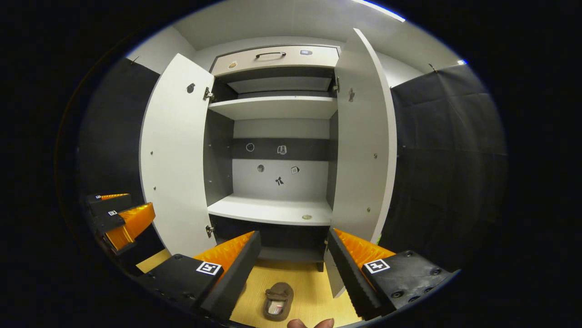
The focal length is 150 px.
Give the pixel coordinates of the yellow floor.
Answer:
[313,291]

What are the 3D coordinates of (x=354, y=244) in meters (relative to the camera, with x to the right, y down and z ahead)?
(0.056, 0.078, 0.106)

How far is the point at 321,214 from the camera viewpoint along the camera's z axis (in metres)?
0.517

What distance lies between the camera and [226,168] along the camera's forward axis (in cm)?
67.2

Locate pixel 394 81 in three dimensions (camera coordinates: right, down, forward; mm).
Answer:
(1114, -1057, 1004)

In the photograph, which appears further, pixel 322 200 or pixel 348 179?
pixel 322 200

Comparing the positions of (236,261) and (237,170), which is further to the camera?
(237,170)

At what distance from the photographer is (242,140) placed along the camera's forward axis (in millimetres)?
732

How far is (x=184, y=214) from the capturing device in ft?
1.143

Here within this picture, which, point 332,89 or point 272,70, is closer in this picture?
point 272,70

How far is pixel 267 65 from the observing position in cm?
39.3

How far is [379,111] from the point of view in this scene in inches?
7.03

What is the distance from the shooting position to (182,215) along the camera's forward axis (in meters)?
0.337

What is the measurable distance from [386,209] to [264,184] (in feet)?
2.101

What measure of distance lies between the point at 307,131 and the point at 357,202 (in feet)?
1.711

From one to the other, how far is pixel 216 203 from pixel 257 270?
396 millimetres

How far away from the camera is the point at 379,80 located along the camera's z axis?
157 mm

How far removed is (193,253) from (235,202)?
32.1 centimetres
